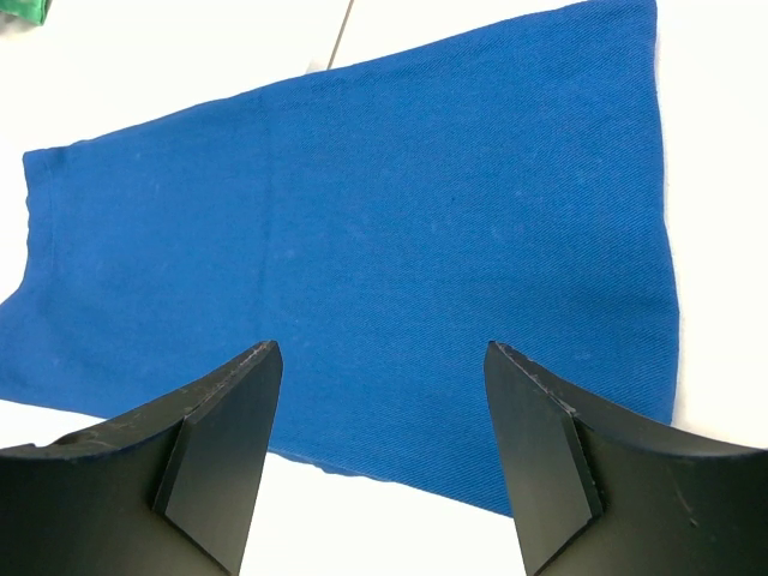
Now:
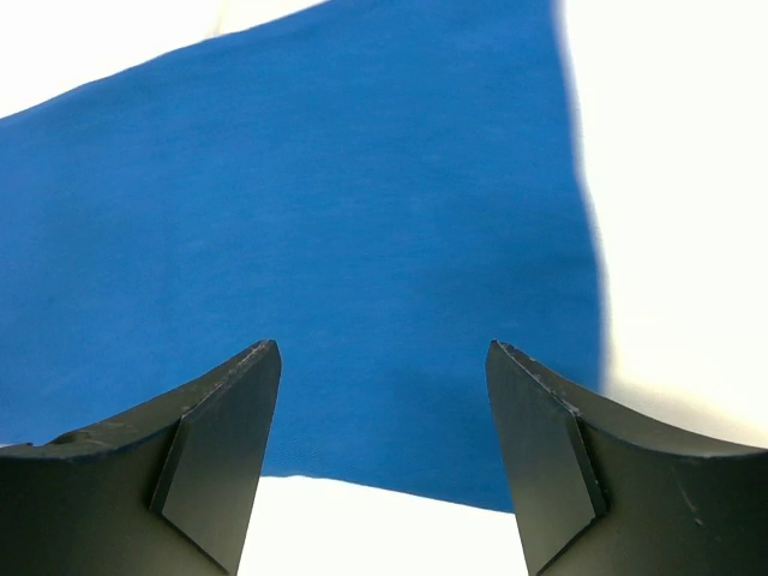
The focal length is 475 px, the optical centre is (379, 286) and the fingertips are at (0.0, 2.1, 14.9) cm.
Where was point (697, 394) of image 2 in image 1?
out of view
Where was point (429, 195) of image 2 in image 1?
[511, 227]
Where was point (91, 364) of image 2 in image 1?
[182, 352]
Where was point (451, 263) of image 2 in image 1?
[527, 292]
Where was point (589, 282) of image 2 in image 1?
[663, 323]
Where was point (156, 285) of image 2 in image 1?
[248, 286]
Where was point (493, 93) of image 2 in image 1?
[582, 138]
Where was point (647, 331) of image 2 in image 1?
[720, 378]
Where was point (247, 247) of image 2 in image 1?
[336, 260]
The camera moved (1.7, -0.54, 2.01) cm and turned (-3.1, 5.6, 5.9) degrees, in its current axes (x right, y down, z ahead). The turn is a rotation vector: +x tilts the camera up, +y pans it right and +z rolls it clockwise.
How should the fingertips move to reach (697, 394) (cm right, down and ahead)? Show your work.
Match in image 1: out of view, so can't triangulate
Depth by eye ~ 19.9 cm
Right of the camera ~ 13.5 cm
Down from the camera ~ 4.6 cm
Offset = (right, down, depth) - fingertips = (13.5, 4.6, 19.9) - (0.0, 2.1, 14.9) = (13.5, 2.5, 5.0) cm
Between the fingers? no
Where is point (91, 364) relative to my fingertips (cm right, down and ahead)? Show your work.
Match in image 1: (182, 352)
Lens distortion: small
Without the rotation = (182, 352) rotated by (3.1, -5.6, -5.9) degrees = (134, 352)
Disparity in x = 134 - 91 = 43 px
Pixels from centre = 134 - 379 = -245 px
Depth = (focal length * move right - pixels from centre * move ahead) / disparity = (475 * 1.7 - (-245) * 2.01) / 43 = (807.5 - (-492.45)) / 43 = 1299.95 / 43 = 30.2 cm
Right of the camera ~ -18.6 cm
Down from the camera ~ 5.0 cm
Offset = (right, down, depth) - fingertips = (-18.6, 5.0, 30.2) - (0.0, 2.1, 14.9) = (-18.6, 2.9, 15.3) cm
Between the fingers? no
